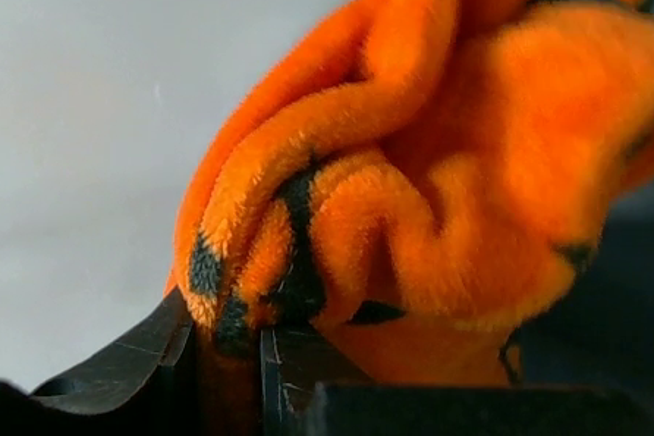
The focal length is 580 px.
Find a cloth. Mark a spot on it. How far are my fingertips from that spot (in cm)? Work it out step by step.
Where the fingertips would meet: at (235, 282), depth ≈ 14.9 cm
Cloth: at (465, 156), depth ≈ 11.8 cm
Forward = object depth - fingertip depth = 11.8 - 14.9 = -3.1 cm
Right of the fingertips ≈ 4.8 cm
Down from the fingertips ≈ -3.0 cm
Straight-line distance = √(forward² + right² + down²) = √((-3.1)² + 4.8² + (-3.0)²) = 6.5 cm
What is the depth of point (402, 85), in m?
0.11
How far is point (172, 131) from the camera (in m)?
0.56
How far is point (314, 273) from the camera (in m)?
0.10
